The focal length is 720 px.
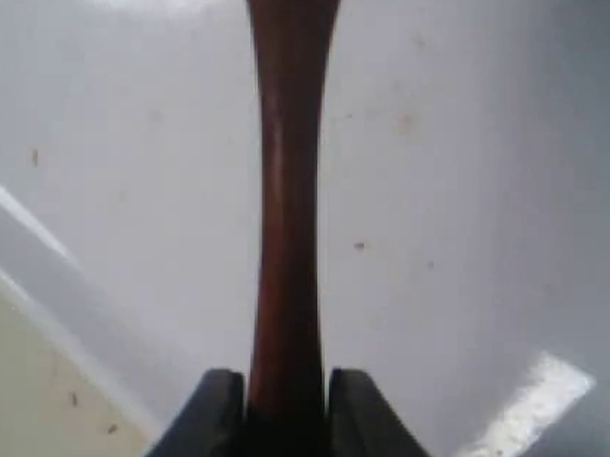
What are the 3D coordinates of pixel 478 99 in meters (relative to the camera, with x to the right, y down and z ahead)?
(0.033, -0.025, 0.139)

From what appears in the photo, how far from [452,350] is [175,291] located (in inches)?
2.79

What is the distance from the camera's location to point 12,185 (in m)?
0.20

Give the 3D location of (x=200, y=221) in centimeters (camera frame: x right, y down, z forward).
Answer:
(-2.5, -0.2, 17.4)

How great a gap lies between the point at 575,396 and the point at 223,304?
0.267ft

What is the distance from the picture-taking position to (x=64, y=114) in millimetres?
187

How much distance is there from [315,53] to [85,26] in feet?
0.33

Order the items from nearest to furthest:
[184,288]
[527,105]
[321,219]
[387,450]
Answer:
[387,450], [527,105], [321,219], [184,288]

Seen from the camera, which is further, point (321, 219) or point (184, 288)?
point (184, 288)

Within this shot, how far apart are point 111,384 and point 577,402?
12.0 cm

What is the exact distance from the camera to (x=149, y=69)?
17.2cm

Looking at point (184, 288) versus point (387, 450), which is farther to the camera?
point (184, 288)

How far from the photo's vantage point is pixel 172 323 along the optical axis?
18.3 centimetres

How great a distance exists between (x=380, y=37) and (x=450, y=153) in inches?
1.08

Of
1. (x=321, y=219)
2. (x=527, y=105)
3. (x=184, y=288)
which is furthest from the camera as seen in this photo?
(x=184, y=288)

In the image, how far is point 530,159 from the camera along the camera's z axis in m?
0.14

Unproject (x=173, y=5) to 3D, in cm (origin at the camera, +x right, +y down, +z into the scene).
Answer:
(-3.0, -5.1, 16.5)

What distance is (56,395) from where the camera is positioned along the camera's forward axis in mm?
209

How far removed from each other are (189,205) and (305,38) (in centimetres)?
8.5

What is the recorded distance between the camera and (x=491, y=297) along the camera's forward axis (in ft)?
0.47

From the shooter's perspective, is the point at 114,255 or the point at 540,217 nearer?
the point at 540,217

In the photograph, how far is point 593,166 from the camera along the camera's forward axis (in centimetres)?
13.2

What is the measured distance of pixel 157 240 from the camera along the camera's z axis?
180 mm
